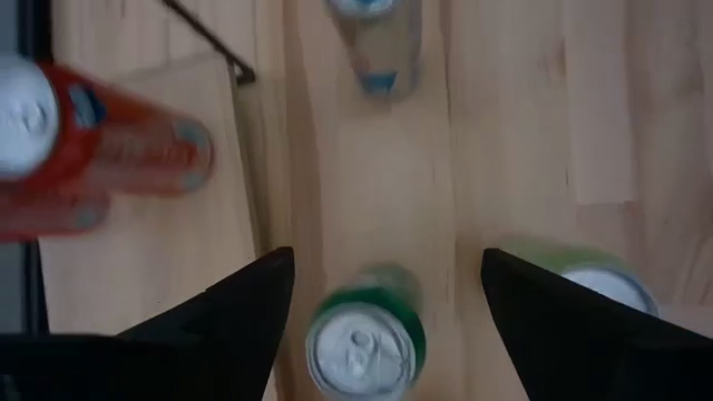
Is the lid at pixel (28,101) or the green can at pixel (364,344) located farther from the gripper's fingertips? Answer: The lid.
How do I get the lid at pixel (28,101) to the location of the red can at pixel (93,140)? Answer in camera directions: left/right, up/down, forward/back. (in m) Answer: Right: 0.016 m, down: 0.014 m, forward: 0.017 m.
